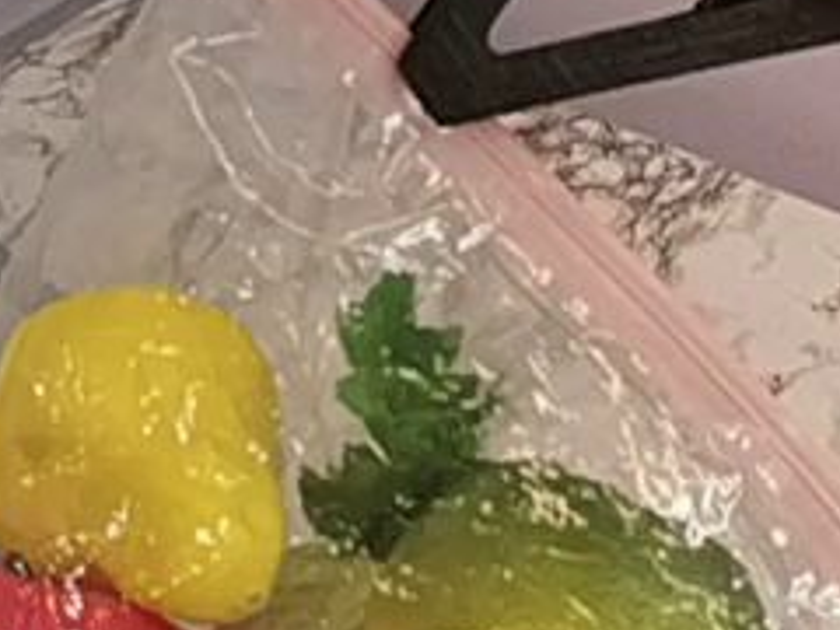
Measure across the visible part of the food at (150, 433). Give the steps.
True size ≈ 5.5 cm
Edges: (98, 578), (199, 302)
Size in pixels = sqrt((199 - 98)^2 + (578 - 302)^2) = 294 px
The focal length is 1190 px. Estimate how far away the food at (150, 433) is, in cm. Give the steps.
Distance = focal length * true size / size in pixels = 1190 * 5.5 / 294 = 22.3 cm
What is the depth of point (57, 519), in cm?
21.2
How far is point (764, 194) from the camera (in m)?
0.649
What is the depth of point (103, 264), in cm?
23.1
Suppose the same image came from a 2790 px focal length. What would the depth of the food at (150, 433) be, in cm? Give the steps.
Distance = focal length * true size / size in pixels = 2790 * 5.5 / 294 = 52.2 cm
